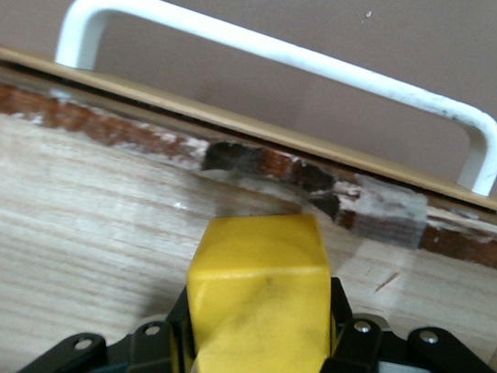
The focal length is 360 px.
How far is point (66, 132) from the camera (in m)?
0.090
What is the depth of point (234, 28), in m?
0.122
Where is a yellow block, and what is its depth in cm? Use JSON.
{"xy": [260, 275], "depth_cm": 12.1}
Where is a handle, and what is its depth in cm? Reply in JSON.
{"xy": [88, 15], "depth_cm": 11.8}
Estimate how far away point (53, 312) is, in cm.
17.7
